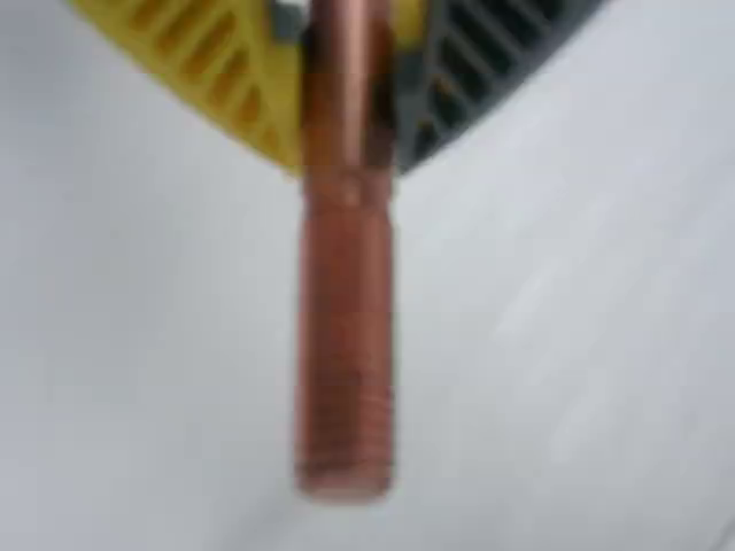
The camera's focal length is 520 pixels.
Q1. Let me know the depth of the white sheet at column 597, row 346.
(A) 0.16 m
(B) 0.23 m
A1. (B)

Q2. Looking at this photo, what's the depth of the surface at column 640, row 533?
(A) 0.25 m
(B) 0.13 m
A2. (A)

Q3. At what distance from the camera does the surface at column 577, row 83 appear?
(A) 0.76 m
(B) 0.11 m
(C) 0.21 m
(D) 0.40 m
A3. (C)

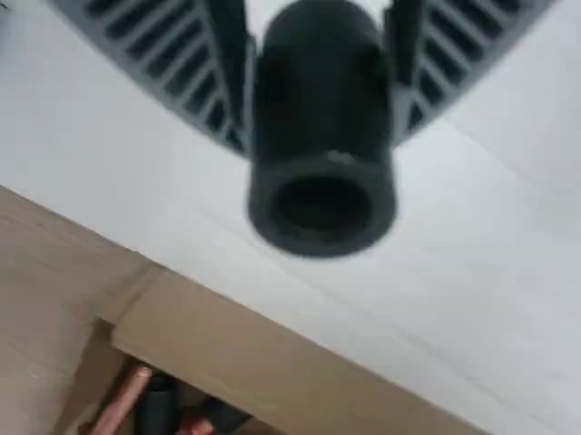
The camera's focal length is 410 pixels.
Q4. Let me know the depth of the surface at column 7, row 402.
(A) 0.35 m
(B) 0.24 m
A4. (B)

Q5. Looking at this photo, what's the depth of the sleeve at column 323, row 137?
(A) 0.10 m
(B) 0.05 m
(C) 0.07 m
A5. (B)

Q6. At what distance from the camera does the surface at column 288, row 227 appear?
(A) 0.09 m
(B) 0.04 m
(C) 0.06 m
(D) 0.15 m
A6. (C)

